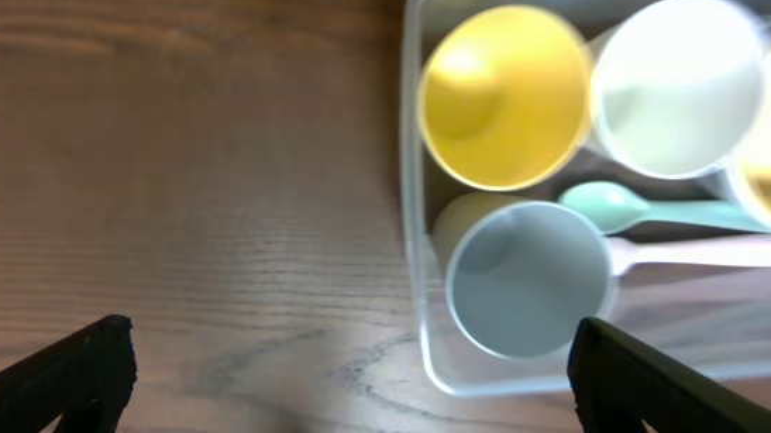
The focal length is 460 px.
Expressed in the hand's own frame, the displacement to the yellow bowl at column 503, row 96 is nine centimetres right, zero centimetres up and eighteen centimetres forward.
Moving straight along its axis, the tool tip reaches the level of the container at column 711, row 313 after seventeen centimetres.
For the fingertips to be even with the white cup at column 522, row 250, the arm must advance sixteen centimetres.
The lateral shift required before the jaws line up with the mint spoon at column 603, row 200 is seventeen centimetres right.
Measured from the fingertips, the white spoon at column 760, row 250 is thirty-four centimetres away.
I need to move sideways to line up with the container at column 711, row 313, and the move is twenty-five centimetres right.
